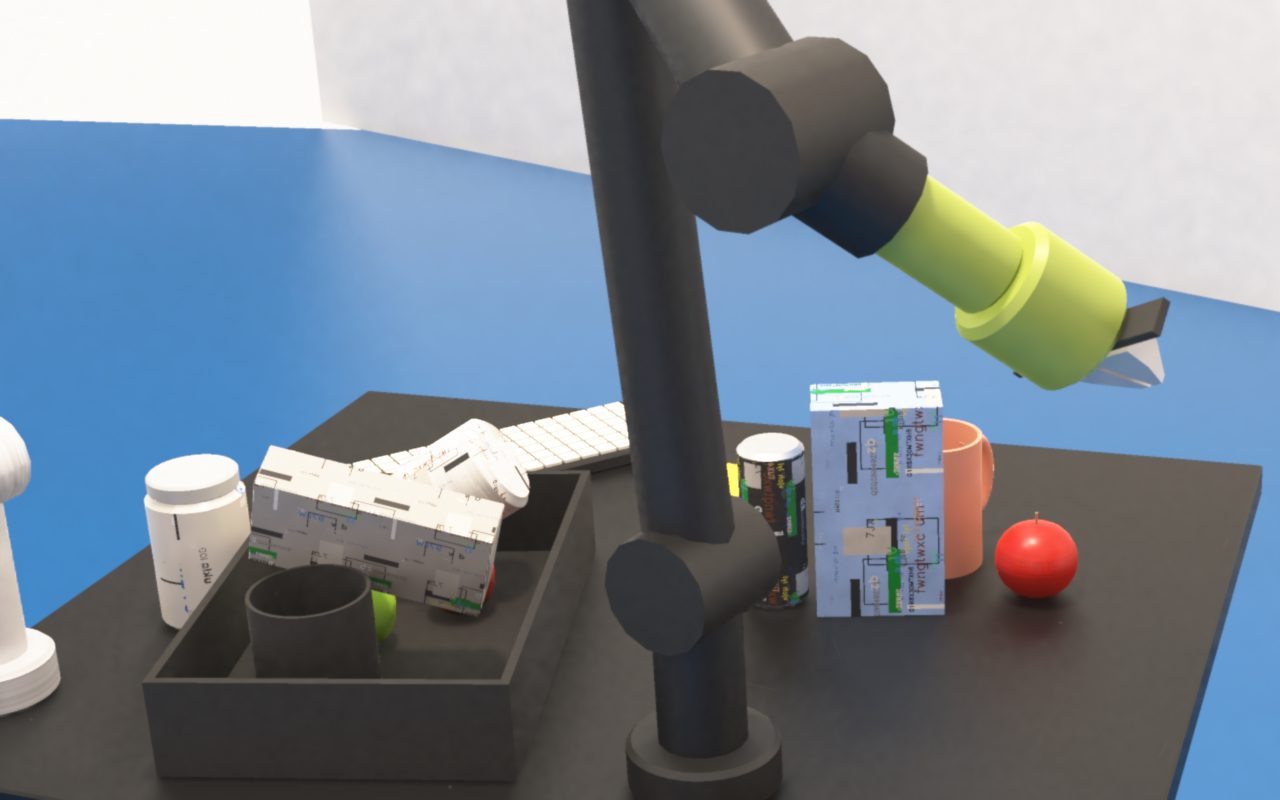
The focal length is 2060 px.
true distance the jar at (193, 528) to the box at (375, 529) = 0.2 meters
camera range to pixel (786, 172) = 1.0 meters
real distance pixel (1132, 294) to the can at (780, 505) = 3.1 meters
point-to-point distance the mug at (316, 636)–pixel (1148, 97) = 3.4 meters
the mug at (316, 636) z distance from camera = 1.5 meters
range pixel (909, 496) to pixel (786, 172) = 0.7 meters
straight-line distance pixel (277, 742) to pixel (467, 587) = 0.2 meters
